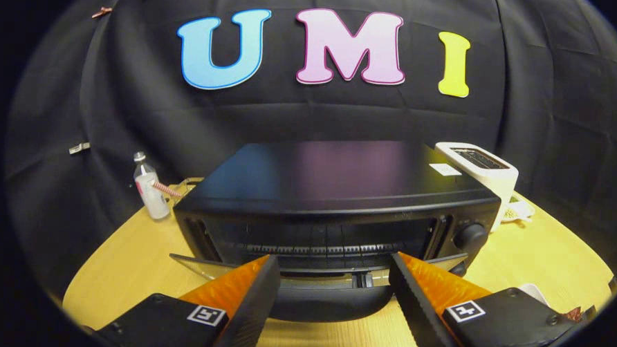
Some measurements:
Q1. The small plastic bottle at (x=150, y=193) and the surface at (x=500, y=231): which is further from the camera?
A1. The small plastic bottle at (x=150, y=193).

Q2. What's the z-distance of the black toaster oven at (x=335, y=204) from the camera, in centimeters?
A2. Approx. 18.8 cm.

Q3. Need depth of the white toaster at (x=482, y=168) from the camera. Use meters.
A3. Approx. 0.323 m.

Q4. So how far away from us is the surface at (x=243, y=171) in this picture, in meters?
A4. Approx. 0.271 m.

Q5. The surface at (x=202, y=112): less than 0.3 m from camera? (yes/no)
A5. No.

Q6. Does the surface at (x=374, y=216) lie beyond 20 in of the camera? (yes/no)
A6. No.

